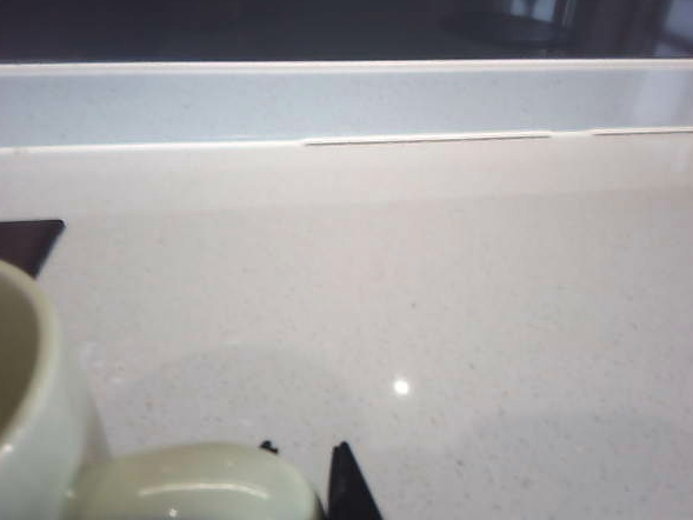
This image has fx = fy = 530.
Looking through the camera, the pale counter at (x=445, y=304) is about 24.5 cm away.
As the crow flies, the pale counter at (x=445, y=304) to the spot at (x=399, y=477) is 9.3 cm.
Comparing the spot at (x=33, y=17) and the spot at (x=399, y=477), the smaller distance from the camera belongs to the spot at (x=399, y=477).
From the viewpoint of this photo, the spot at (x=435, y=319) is 23.6 cm away.
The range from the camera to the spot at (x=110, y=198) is 32.3 cm.
